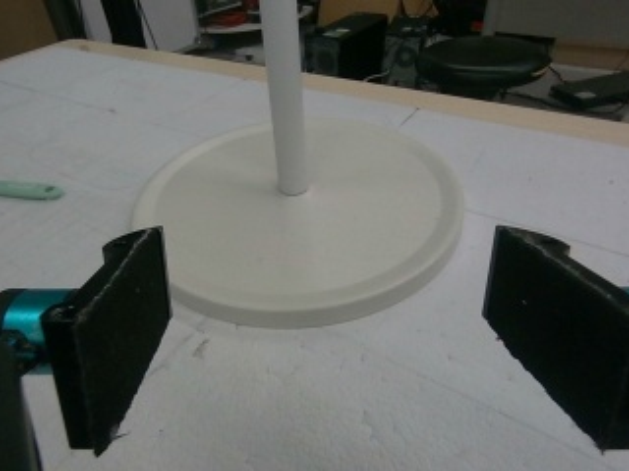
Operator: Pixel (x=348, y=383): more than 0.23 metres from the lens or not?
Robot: No.
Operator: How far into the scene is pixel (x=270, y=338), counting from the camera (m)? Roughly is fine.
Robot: 0.19 metres.
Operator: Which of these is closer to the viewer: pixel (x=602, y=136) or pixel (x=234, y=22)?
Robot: Pixel (x=602, y=136).
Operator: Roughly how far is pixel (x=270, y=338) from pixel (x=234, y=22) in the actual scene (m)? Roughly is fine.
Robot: 2.38 metres.
